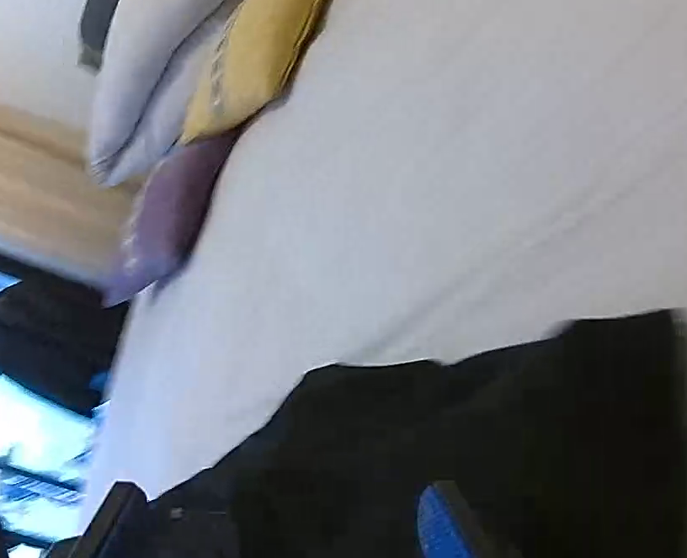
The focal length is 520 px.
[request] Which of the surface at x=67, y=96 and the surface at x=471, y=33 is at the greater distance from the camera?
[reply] Comparing the surface at x=67, y=96 with the surface at x=471, y=33, the object at greater depth is the surface at x=67, y=96.
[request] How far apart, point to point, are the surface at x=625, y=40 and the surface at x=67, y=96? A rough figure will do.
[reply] The vector from the surface at x=625, y=40 to the surface at x=67, y=96 has a length of 285 cm.
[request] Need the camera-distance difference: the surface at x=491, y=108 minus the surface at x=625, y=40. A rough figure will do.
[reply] Taking the surface at x=625, y=40 as the reference, the surface at x=491, y=108 is farther away by 9 cm.
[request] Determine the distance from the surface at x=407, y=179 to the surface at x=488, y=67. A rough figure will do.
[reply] The distance from the surface at x=407, y=179 to the surface at x=488, y=67 is 11 cm.
